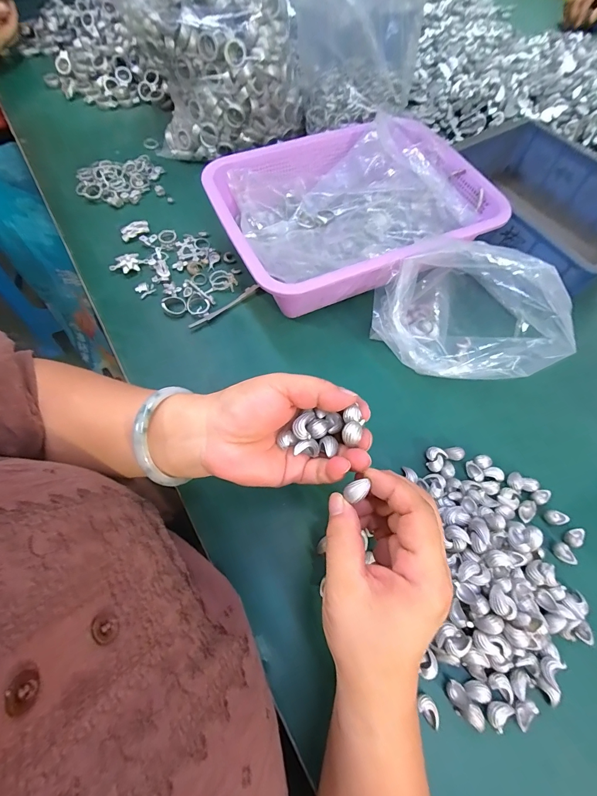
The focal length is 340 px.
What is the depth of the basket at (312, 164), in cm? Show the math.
Endpoints: (239, 257), (477, 170)
Actual size ≈ 30.9 cm
Size in pixels = √((477 − 239)² + (257 − 170)²) = 253 px
Depth = focal length × actual size ÷ size in pixels = 340 × 30.9 ÷ 253 = 41.5 cm
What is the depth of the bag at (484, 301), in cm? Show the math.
Endpoints: (372, 311), (571, 311)
Actual size ≈ 20.6 cm
Size in pixels = 571 − 372 = 199 px
Depth = focal length × actual size ÷ size in pixels = 340 × 20.6 ÷ 199 = 35.2 cm
